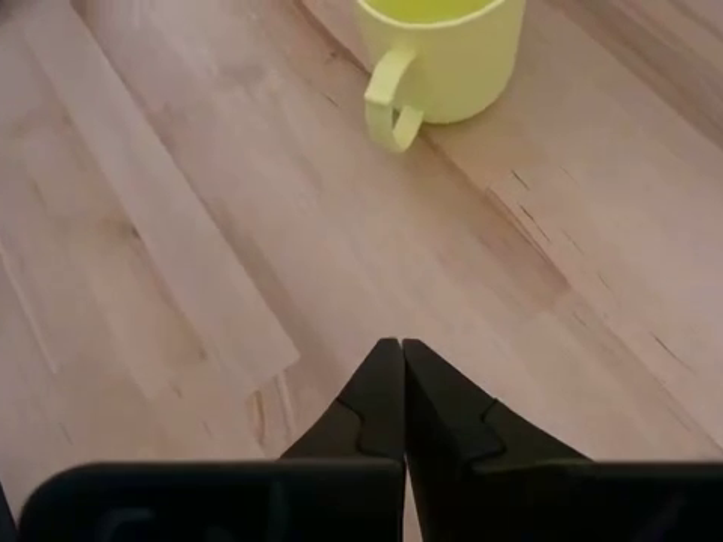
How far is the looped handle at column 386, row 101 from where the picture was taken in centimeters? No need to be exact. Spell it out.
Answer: Twenty-two centimetres.
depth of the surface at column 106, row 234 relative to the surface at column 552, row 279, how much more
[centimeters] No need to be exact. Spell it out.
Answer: Six centimetres.
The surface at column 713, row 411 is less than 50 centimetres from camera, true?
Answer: Yes.
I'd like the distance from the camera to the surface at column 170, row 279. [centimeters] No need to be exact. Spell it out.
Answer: Thirty-one centimetres.
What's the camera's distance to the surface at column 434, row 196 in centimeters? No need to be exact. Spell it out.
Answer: Twenty-nine centimetres.
